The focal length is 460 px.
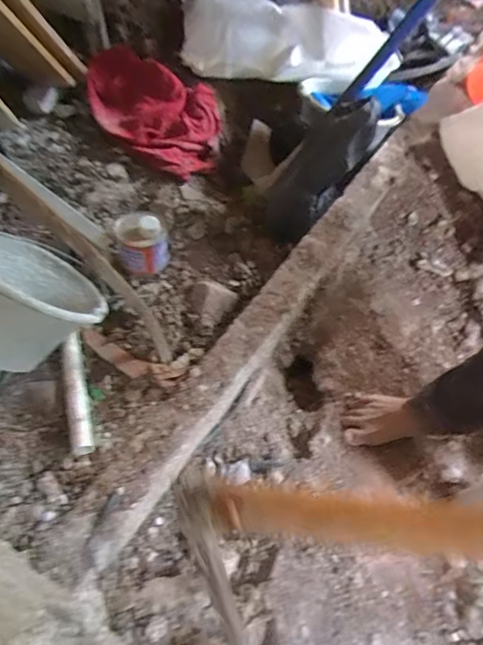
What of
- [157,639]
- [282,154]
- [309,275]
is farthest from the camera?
[282,154]

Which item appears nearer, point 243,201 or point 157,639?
point 157,639

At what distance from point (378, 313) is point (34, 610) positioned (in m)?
0.780

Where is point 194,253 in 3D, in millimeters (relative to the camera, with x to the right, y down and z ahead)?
(-102, -148, 987)

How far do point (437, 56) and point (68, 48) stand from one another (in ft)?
3.352

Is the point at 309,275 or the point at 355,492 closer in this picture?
the point at 355,492

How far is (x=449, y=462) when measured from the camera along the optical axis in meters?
0.857

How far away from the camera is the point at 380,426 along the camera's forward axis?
84.9 cm

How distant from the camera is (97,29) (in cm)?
115.4

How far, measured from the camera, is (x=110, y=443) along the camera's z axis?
74.8 cm

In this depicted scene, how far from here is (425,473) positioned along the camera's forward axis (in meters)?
0.843

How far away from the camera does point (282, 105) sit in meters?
1.318

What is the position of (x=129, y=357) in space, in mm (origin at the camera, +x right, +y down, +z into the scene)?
(-202, 64, 828)

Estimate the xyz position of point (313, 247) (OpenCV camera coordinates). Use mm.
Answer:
(149, -155, 950)

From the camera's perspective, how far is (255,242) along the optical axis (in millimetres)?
1060

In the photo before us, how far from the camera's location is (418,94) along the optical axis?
118.4cm

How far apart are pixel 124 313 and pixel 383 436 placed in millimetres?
544

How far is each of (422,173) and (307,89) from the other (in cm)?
36.0

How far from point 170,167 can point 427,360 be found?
2.385 feet

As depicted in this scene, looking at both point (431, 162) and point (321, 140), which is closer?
point (321, 140)

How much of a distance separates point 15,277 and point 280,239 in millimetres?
560

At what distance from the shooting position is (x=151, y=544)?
76.5cm

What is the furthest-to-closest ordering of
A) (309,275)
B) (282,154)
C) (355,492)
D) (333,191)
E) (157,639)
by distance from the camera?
(282,154) > (333,191) > (309,275) > (355,492) > (157,639)
